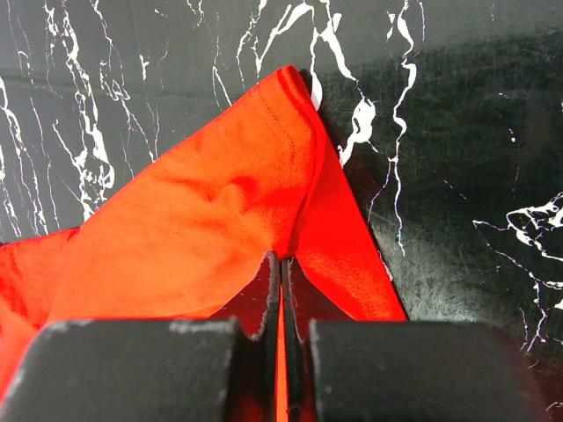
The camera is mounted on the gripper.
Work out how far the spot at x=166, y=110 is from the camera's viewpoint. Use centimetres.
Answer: 23.2 centimetres
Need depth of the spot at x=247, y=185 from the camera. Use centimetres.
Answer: 19.8 centimetres
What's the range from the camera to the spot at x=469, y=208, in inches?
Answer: 6.0 inches
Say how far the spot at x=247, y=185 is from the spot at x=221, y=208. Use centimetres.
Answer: 2.6 centimetres
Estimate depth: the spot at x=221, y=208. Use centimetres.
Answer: 21.1 centimetres
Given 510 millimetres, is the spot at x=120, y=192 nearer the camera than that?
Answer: yes
